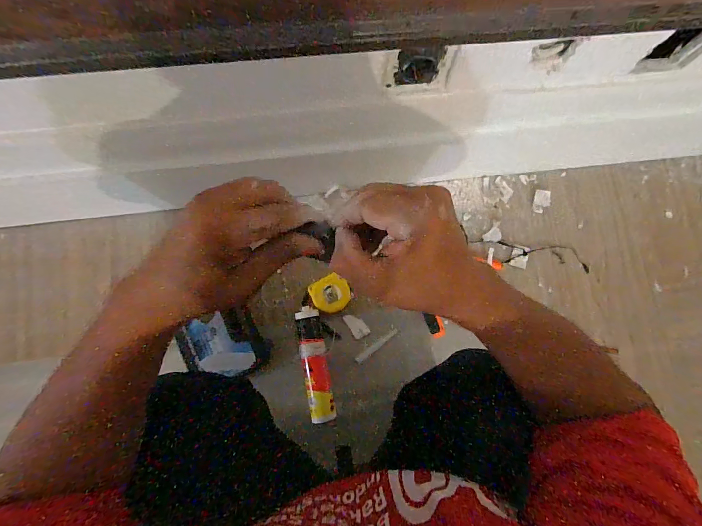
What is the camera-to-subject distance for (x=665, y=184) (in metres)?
0.799

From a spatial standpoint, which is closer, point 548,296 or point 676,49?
point 676,49

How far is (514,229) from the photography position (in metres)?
0.761

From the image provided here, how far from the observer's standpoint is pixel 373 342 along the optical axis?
719 millimetres

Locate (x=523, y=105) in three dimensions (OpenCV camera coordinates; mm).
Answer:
(291, -266, 588)

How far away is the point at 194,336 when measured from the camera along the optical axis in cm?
65.0

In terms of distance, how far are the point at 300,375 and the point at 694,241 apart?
0.920 meters

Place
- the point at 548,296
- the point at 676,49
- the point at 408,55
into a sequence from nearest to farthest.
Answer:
the point at 408,55, the point at 676,49, the point at 548,296

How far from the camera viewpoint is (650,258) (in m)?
0.771

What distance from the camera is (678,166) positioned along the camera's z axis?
792mm

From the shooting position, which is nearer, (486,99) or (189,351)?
(486,99)

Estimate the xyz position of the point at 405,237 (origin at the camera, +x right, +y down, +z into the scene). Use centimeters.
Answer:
(3.5, -1.7, 22.7)

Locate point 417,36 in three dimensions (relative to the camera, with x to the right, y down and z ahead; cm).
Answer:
(7.8, -26.5, 41.7)

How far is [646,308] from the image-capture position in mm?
762

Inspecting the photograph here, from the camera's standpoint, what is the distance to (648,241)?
77.6 centimetres

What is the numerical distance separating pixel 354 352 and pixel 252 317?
0.212 m

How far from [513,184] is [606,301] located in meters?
0.335

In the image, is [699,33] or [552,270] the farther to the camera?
[552,270]

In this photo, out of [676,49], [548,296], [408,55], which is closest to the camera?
[408,55]

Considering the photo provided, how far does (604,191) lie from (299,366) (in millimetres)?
790

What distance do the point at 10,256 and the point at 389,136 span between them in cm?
82.5

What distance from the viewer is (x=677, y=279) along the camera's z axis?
0.771m

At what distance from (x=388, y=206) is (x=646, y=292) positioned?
0.852 metres
